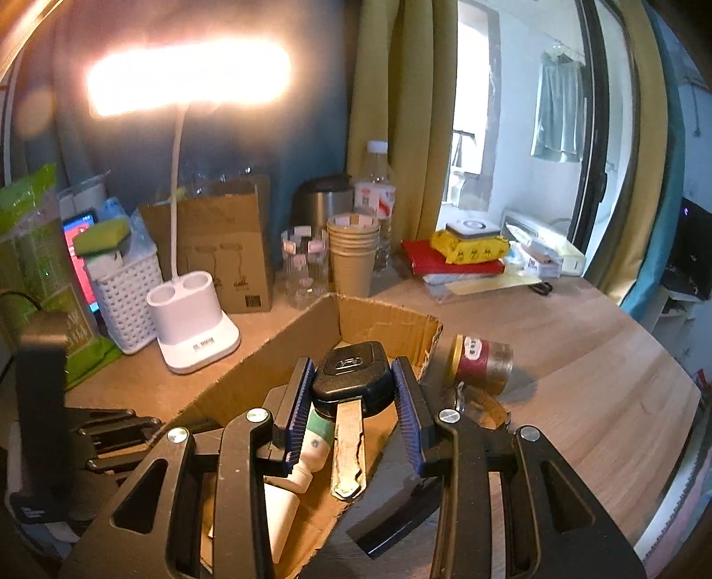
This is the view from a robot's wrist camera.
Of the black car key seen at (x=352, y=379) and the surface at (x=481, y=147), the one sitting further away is the surface at (x=481, y=147).
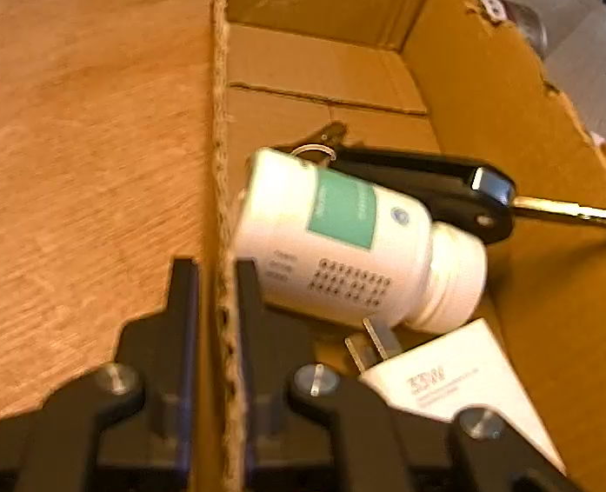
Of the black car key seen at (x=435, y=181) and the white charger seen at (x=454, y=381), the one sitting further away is the black car key.
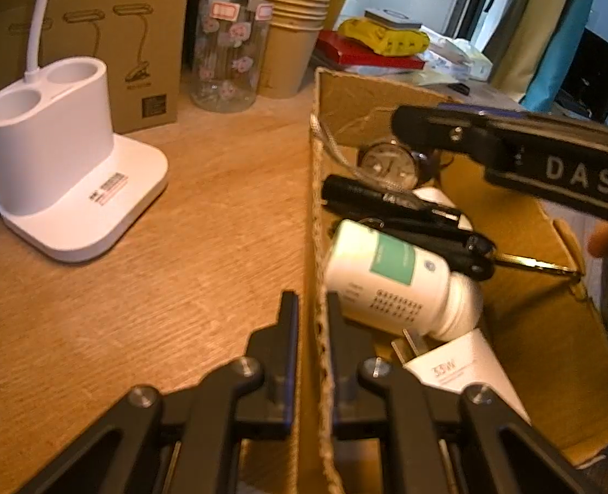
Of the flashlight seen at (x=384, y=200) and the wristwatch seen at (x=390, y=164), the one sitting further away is the wristwatch.
